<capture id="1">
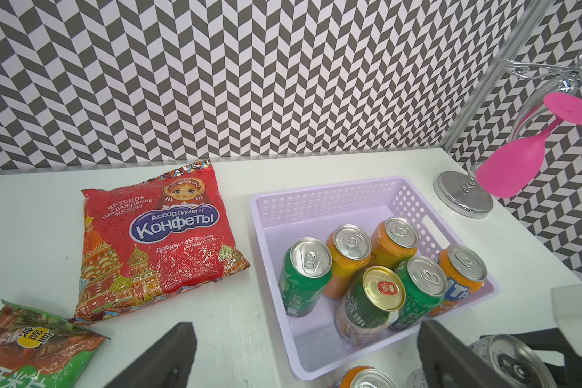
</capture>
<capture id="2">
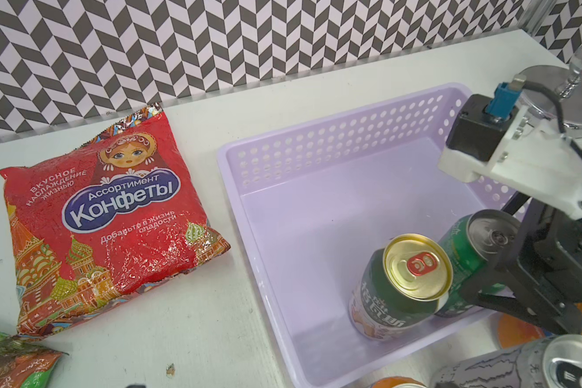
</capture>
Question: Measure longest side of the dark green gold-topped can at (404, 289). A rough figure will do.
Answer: 11cm.

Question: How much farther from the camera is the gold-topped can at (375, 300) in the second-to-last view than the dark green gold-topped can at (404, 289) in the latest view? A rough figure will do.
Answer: 5cm.

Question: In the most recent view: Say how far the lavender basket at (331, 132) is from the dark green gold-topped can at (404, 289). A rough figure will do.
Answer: 22cm.

